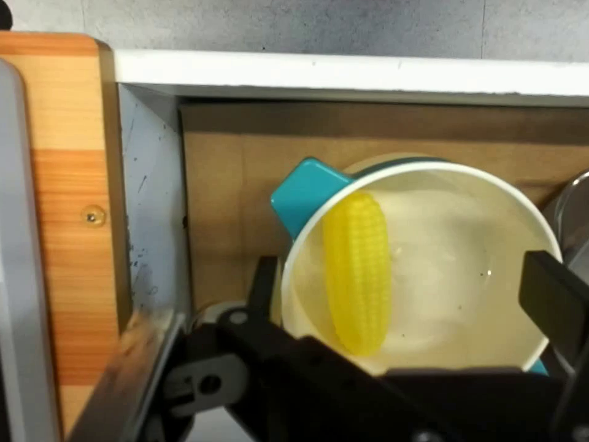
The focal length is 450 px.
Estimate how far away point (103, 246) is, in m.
0.16
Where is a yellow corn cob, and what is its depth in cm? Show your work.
Location: (358, 278)
Endpoints: (325, 274), (390, 271)
Size in the image = sqrt((390 - 325)^2 + (274 - 271)^2) = 65 px
True size: about 3.3 cm
Distance from the camera = focal length * true size / size in the image = 450 * 3.3 / 65 = 22.8 cm
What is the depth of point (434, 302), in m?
0.26
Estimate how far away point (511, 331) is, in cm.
22.6
